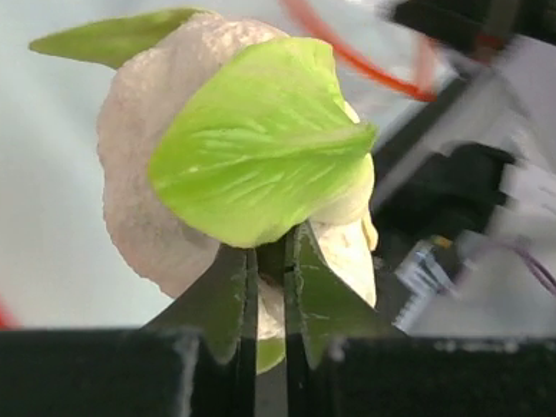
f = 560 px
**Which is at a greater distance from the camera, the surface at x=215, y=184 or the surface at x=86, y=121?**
The surface at x=86, y=121.

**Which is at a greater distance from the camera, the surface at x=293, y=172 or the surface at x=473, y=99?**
The surface at x=473, y=99.

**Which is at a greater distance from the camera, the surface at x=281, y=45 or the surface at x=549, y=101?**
The surface at x=549, y=101.

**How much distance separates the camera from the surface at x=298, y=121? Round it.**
Approx. 0.12 meters.

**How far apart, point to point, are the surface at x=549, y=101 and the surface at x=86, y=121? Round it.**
Approx. 0.65 meters.

